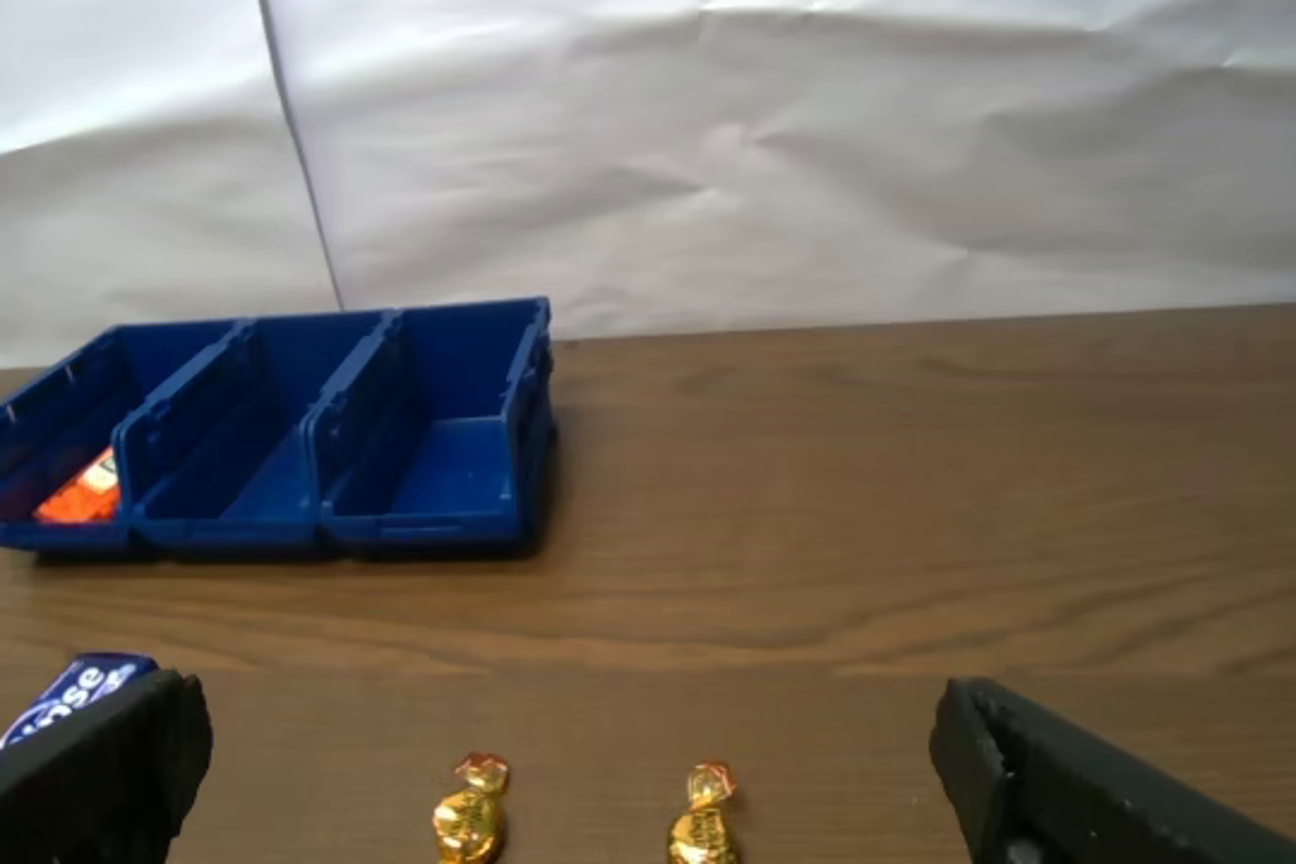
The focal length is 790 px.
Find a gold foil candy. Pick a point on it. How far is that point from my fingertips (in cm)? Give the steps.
Where the fingertips would meet: pixel (581, 681), depth ≈ 9.9 cm
Gold foil candy: pixel (469, 814), depth ≈ 26.2 cm
Forward = object depth - fingertip depth = 26.2 - 9.9 = 16.3 cm
Right of the fingertips ≈ -3.7 cm
Down from the fingertips ≈ 9.5 cm
Straight-line distance = √(forward² + right² + down²) = √(16.3² + (-3.7)² + 9.5²) = 19.2 cm
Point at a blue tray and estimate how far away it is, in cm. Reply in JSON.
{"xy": [313, 433], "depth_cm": 37.2}
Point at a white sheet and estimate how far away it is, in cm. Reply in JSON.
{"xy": [63, 190], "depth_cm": 60.4}
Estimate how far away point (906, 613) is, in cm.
33.5
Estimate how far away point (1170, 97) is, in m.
0.49
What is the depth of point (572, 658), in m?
0.33
